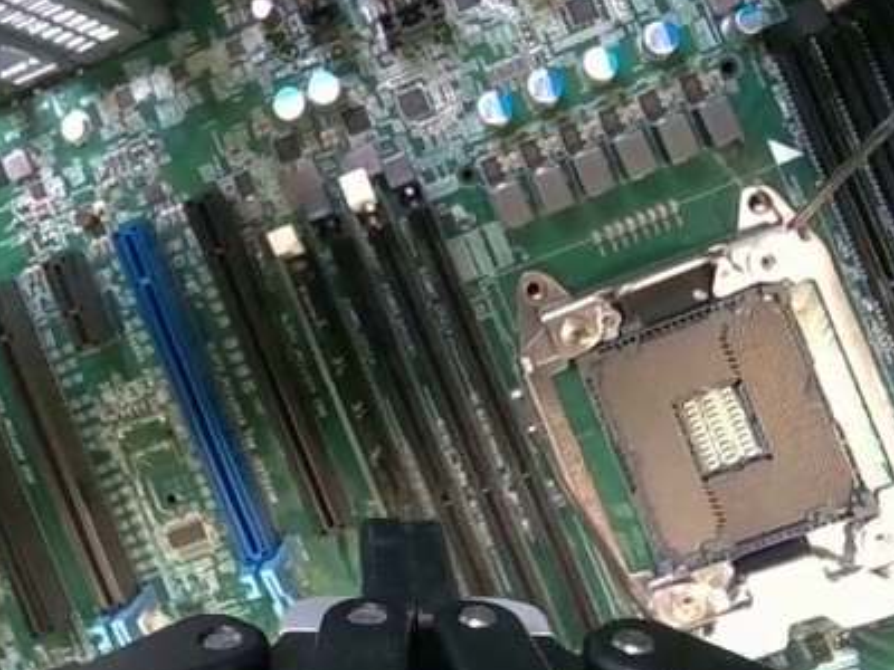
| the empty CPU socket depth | 21.2 centimetres. |
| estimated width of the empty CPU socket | 5.0 centimetres. |
